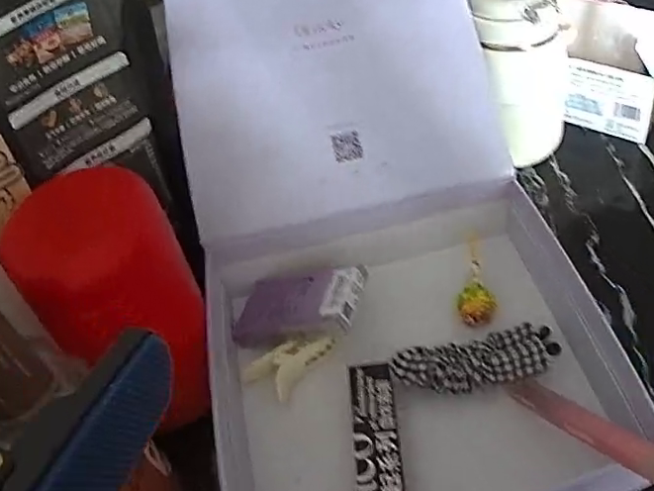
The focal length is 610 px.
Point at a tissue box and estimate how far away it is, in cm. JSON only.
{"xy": [610, 79], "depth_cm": 51.7}
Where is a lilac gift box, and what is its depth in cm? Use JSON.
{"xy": [261, 477], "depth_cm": 31.2}
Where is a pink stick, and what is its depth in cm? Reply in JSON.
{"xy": [593, 422], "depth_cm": 27.7}
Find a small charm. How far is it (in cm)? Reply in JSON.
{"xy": [473, 302], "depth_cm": 38.2}
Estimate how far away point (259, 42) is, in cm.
41.9
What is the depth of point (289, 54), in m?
0.419
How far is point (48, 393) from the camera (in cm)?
22.1
